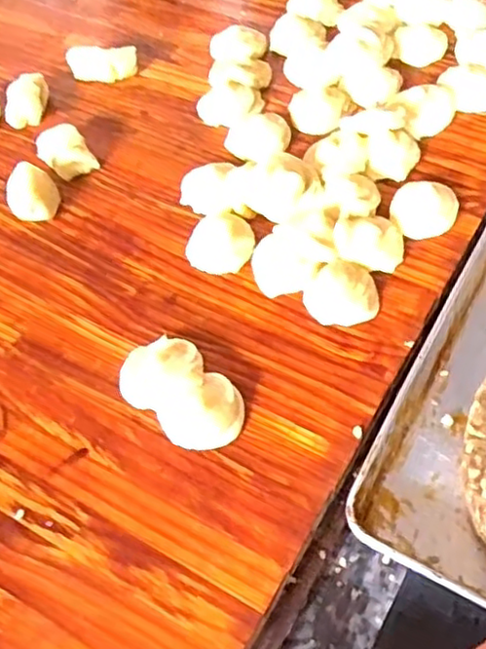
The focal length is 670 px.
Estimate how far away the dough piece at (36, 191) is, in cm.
83.6
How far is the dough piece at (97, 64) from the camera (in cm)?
99.0
